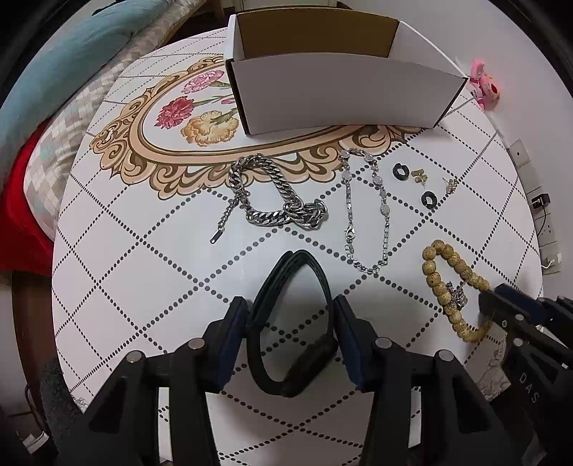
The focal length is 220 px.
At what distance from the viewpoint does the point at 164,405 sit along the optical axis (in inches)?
4.27

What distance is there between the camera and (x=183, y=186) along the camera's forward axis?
0.478ft

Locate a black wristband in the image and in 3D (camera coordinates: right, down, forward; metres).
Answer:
(286, 322), at (-0.001, 0.046, 0.124)

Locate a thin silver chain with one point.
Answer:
[365, 215]

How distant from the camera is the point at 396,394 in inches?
2.00

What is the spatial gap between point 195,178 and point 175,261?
0.204 ft

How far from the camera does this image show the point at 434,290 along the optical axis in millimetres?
123

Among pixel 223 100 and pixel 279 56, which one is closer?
pixel 279 56

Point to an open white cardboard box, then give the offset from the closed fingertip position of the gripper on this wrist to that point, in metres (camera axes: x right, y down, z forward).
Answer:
(322, 79), offset (0.022, -0.139, -0.021)

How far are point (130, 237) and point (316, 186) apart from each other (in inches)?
5.67

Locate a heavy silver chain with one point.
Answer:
(276,201)

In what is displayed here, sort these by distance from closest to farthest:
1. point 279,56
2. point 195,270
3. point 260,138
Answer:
point 279,56 → point 195,270 → point 260,138

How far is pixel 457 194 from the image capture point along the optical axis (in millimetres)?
141

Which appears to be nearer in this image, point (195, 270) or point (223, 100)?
point (195, 270)

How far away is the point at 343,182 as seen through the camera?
0.471 feet

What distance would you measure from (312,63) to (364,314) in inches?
6.12

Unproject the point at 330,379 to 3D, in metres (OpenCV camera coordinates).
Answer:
(0.025, 0.083, 0.115)

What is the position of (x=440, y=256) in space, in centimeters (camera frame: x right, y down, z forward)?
(10.8, 0.9, 13.0)

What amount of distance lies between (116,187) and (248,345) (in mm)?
174

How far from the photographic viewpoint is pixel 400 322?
121mm

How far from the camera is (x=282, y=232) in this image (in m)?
0.136
